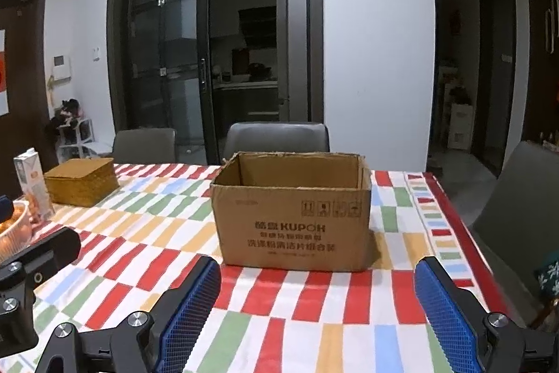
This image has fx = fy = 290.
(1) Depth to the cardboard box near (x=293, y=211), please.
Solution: 40.0 centimeters.
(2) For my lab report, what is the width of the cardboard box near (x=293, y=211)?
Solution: 22.6 centimeters.
